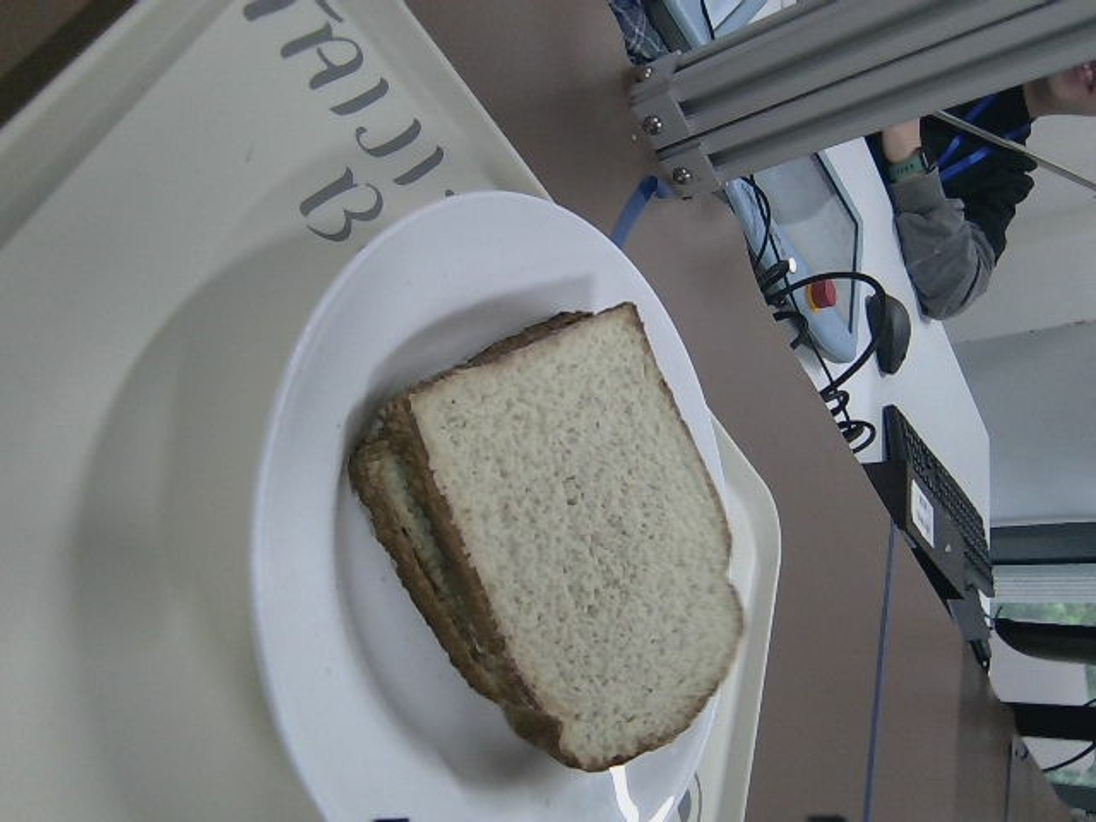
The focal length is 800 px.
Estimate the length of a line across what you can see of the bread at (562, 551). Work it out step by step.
Real size ≈ 10.3 cm
Opposite edges: (427, 617), (709, 481)
Size in pixels = sqrt((709 - 427)^2 + (617 - 481)^2) = 313 px
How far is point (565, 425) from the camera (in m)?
0.235
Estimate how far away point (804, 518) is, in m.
0.505
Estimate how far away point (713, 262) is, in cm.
44.9
